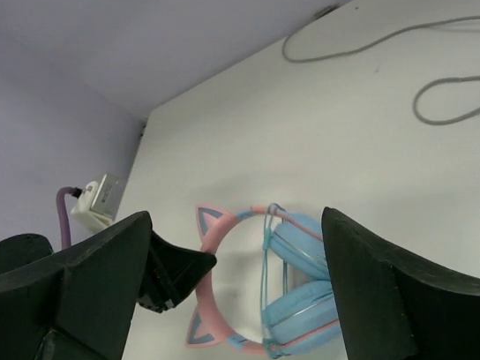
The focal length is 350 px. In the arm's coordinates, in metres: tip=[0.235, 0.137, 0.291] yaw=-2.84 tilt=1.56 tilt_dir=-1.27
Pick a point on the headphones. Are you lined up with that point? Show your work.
Headphones: at (300, 321)
Going straight down, the gripper lands at: (444, 339)
Error right in the picture ≈ -0.099 m
Error up in the picture ≈ 0.019 m
Picture right, in the arm's axes = (cos(yaw), sin(yaw)) = (cos(-2.84), sin(-2.84)) = (-0.955, -0.297)
Picture up, in the arm's axes = (-sin(yaw), cos(yaw)) = (0.297, -0.955)
Move = error right × picture right + error up × picture up = -0.099 × (-0.955, -0.297) + 0.019 × (0.297, -0.955) = (0.100, 0.011) m
Goal = tip + move = (0.235, 0.137) + (0.100, 0.011) = (0.335, 0.148) m
Length of the move = √(0.100² + 0.011²) = 0.101 m
Lined up (within 0.02 m)? 0.101 ≥ 0.02, so no
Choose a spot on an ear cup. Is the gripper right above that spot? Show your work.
Ear cup: at (294, 245)
Going straight down, the gripper lands at: (444, 339)
Error right in the picture ≈ -0.085 m
Error up in the picture ≈ 0.086 m
Picture right, in the arm's axes = (cos(yaw), sin(yaw)) = (cos(-2.84), sin(-2.84)) = (-0.955, -0.297)
Picture up, in the arm's axes = (-sin(yaw), cos(yaw)) = (0.297, -0.955)
Move = error right × picture right + error up × picture up = -0.085 × (-0.955, -0.297) + 0.086 × (0.297, -0.955) = (0.107, -0.057) m
Goal = tip + move = (0.235, 0.137) + (0.107, -0.057) = (0.342, 0.080) m
Length of the move = √(0.107² + (-0.057)²) = 0.121 m
Lined up (within 0.02 m)? 0.121 ≥ 0.02, so no
